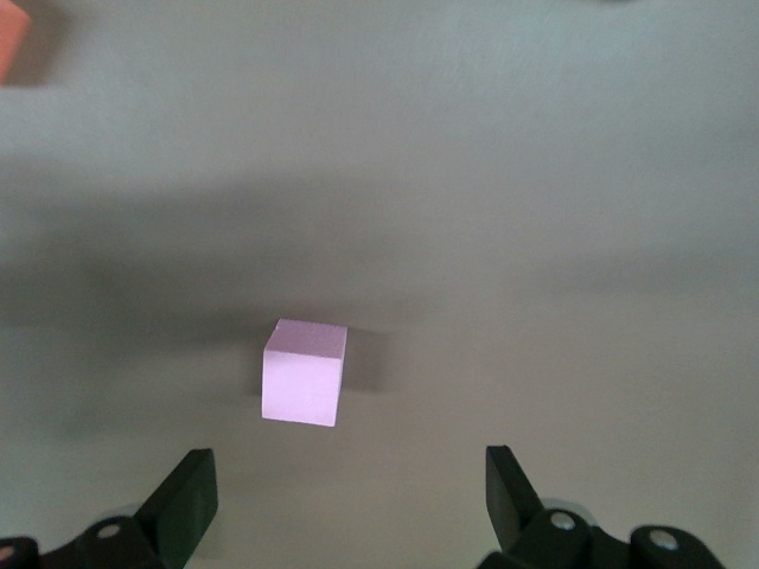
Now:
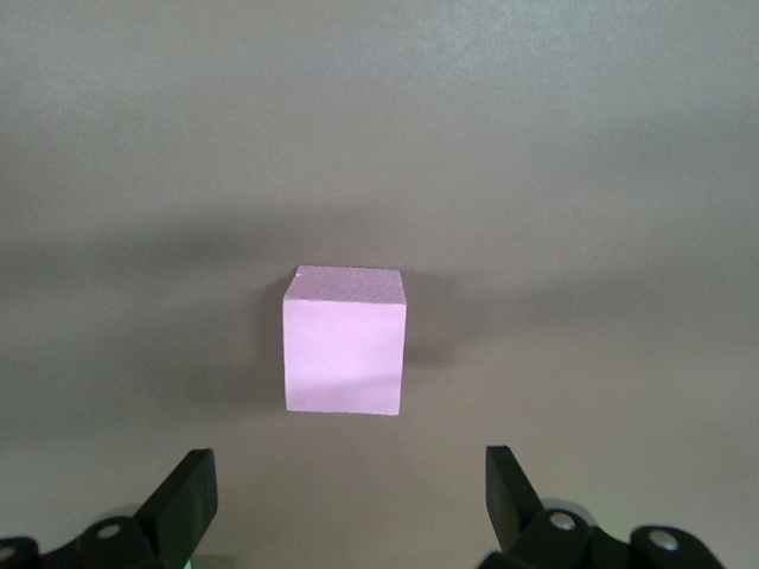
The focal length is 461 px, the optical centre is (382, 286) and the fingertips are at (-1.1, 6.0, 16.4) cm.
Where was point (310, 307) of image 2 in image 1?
[280, 356]
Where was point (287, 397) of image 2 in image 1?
[263, 412]
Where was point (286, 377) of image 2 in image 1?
[262, 400]
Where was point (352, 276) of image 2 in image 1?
[313, 331]
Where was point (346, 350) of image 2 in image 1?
[301, 384]
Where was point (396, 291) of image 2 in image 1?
[339, 346]
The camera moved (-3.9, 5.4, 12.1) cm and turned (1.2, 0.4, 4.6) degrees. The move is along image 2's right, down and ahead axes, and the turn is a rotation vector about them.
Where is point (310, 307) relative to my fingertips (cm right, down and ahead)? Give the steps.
In image 1: (280, 356)
Lens distortion: small
Corrected for the turn = (280, 356) rotated by (-1.2, -0.4, -4.6) degrees = (283, 374)
Parallax in y = 374 - 307 = 67 px
Pixels from centre = 374 - 286 = 88 px
Depth = (focal length · move down - pixels from centre · move ahead) / parallax = (461 · 5.4 - 88 · 12.1) / 67 = (2489.4 - 1064.8) / 67 = 1424.6 / 67 = 21.3 cm
Right of the camera = (x - centre x) · depth / focal length = (310 - 382) · 21.3 / 461 = -3.3 cm
Down from the camera = (y - centre y) · depth / focal length = (307 - 286) · 21.3 / 461 = 1.0 cm
Offset = (right, down, depth) - fingertips = (-3.3, 1.0, 21.3) - (-1.1, 6.0, 16.4) = (-2.2, -5.0, 4.9) cm
Would the fingertips close on that exact spot? no
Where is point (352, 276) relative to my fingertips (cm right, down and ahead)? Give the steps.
In image 1: (313, 331)
Lens distortion: small
Corrected for the turn = (313, 331) rotated by (-1.2, -0.4, -4.6) degrees = (314, 346)
Parallax in y = 346 - 276 = 70 px
Pixels from centre = 346 - 286 = 60 px
Depth = (focal length · move down - pixels from centre · move ahead) / parallax = (461 · 5.4 - 60 · 12.1) / 70 = (2489.4 - 726) / 70 = 1763.4 / 70 = 25.2 cm
Right of the camera = (x - centre x) · depth / focal length = (352 - 382) · 25.2 / 461 = -1.6 cm
Down from the camera = (y - centre y) · depth / focal length = (276 - 286) · 25.2 / 461 = -0.5 cm
Offset = (right, down, depth) - fingertips = (-1.6, -0.5, 25.2) - (-1.1, 6.0, 16.4) = (-0.5, -6.5, 8.8) cm
Would the fingertips close on that exact spot? no
